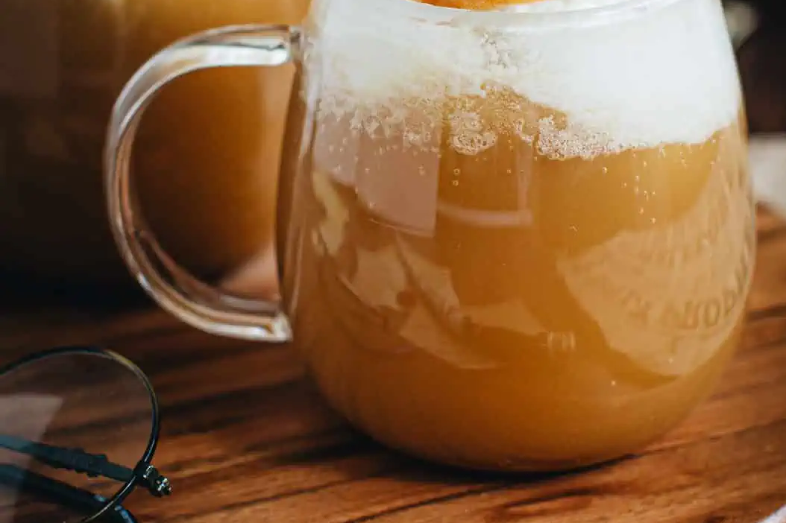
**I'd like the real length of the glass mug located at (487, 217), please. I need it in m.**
Looks like 0.121 m.

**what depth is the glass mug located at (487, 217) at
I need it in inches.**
Maybe 16.2 in.

